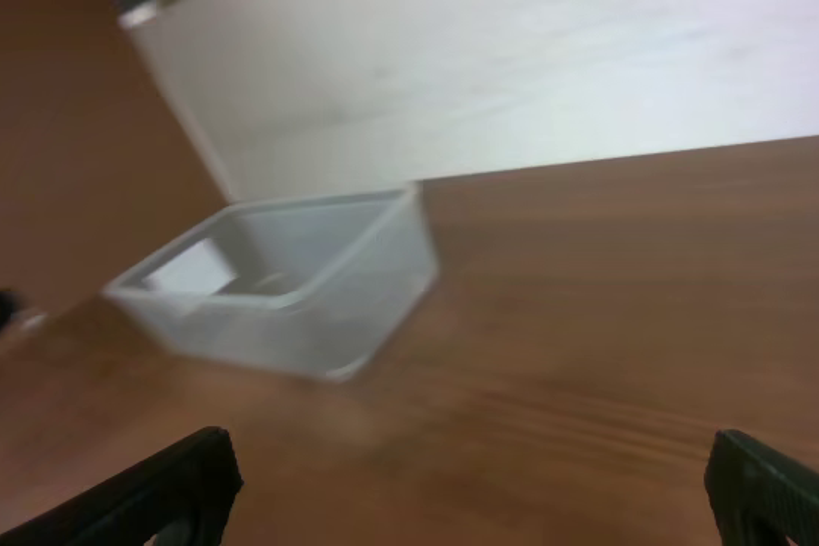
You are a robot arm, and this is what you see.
Operator: Tool tip moves 6in along its heading. Still short of the container at (298, 302) afterwards? (Y/N)
Robot: Y.
Operator: Is the container at (298, 302) left or right of the robot hand?
Robot: Going by the photo, left.
